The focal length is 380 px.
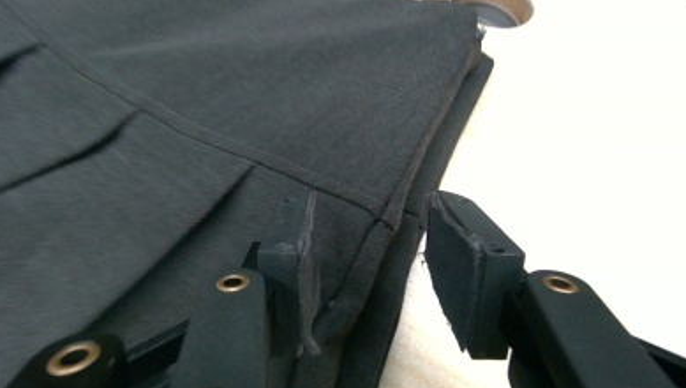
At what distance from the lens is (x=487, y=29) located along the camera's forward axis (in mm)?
216

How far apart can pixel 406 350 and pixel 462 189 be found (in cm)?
7.3

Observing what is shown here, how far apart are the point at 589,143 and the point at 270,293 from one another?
0.568 ft

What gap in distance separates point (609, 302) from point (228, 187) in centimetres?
14.7

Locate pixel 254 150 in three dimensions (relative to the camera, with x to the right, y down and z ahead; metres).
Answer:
(-0.036, -0.018, 0.156)

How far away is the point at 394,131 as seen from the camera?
0.163 metres

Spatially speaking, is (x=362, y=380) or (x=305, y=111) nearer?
(x=362, y=380)

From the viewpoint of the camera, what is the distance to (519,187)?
16.5 cm

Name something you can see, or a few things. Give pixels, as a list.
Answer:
- waistband (256, 64)

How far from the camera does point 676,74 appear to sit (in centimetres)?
20.6

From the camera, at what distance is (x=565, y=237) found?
0.508 ft

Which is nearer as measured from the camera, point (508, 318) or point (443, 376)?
point (508, 318)

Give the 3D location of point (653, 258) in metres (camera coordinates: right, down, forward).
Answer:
(0.123, 0.026, 0.153)

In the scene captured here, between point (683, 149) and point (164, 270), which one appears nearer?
point (164, 270)

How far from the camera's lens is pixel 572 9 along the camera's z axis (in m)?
0.228

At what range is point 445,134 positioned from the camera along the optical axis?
172 mm

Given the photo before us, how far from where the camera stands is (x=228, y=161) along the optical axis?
15.1 centimetres
